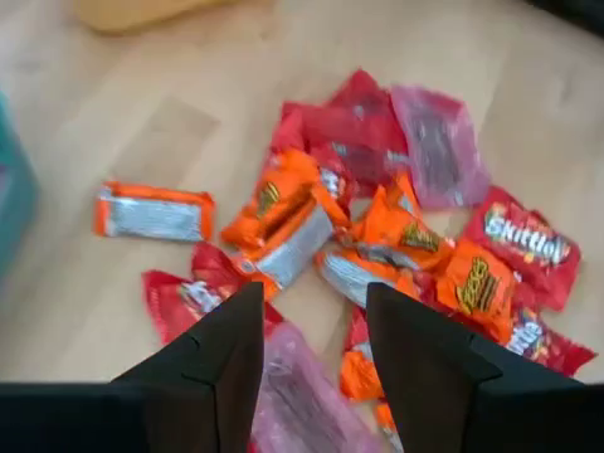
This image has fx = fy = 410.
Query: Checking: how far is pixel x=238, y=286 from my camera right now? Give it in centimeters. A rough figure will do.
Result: roughly 25 cm
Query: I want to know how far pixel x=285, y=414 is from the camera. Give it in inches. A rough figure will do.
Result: roughly 9 in
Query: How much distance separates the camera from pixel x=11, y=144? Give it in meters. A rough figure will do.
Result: roughly 0.21 m
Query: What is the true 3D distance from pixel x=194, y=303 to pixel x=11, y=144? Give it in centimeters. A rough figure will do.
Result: roughly 13 cm
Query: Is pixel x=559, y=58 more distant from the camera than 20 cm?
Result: yes
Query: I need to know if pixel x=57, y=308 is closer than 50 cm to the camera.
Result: yes
